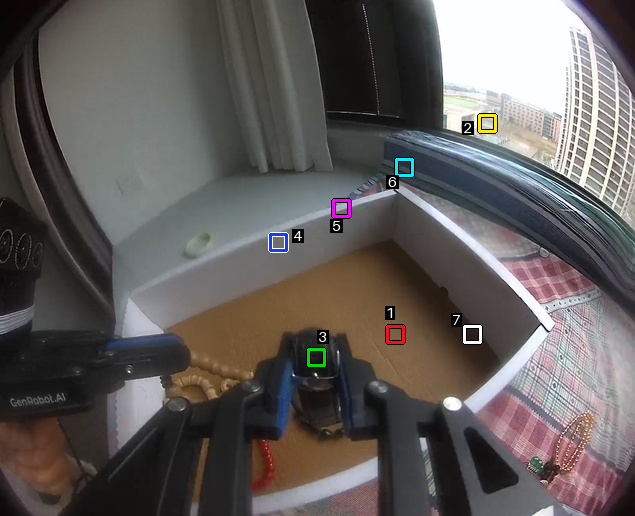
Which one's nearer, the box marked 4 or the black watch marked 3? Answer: The black watch.
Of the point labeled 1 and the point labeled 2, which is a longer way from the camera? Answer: The point labeled 2.
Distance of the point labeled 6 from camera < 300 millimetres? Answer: No.
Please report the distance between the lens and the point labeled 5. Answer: Approx. 355 millimetres.
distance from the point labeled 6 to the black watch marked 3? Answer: Approx. 603 millimetres.
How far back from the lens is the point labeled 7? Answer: Approx. 278 millimetres.
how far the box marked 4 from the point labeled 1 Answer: Approx. 207 millimetres.
